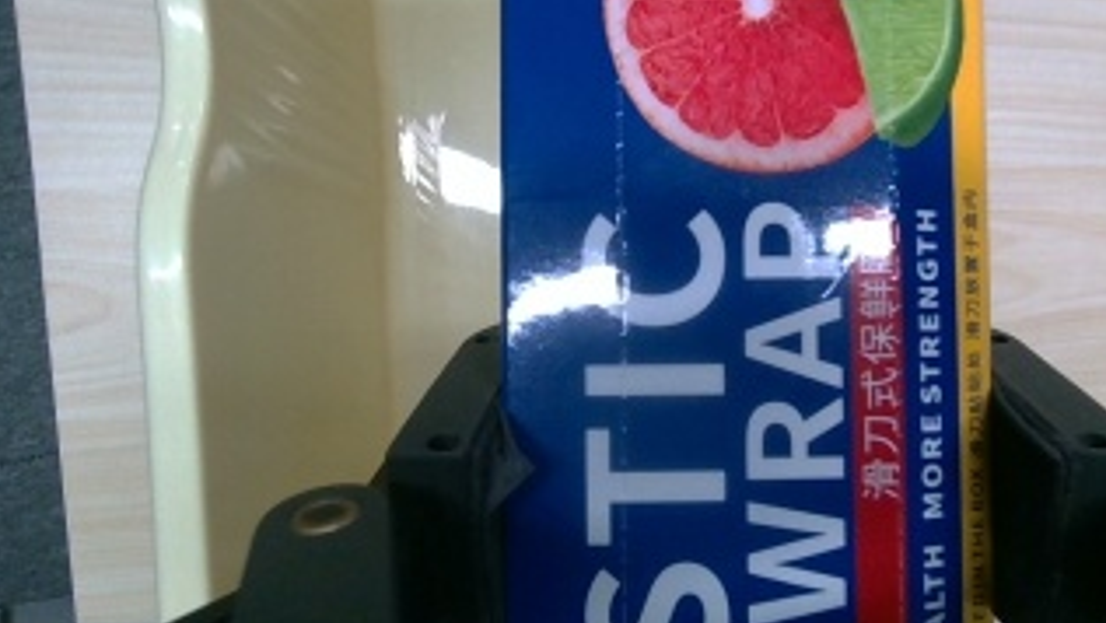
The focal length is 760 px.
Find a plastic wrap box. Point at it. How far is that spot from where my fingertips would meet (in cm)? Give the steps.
Where the fingertips would meet: at (727, 376), depth ≈ 11.4 cm
Plastic wrap box: at (733, 341), depth ≈ 8.2 cm
Forward = object depth - fingertip depth = 8.2 - 11.4 = -3.2 cm
Right of the fingertips ≈ -0.2 cm
Down from the fingertips ≈ -0.6 cm
Distance = √(forward² + right² + down²) = √((-3.2)² + (-0.2)² + (-0.6)²) = 3.3 cm
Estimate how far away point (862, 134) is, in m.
0.083
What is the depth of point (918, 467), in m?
0.082
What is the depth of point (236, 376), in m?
0.170
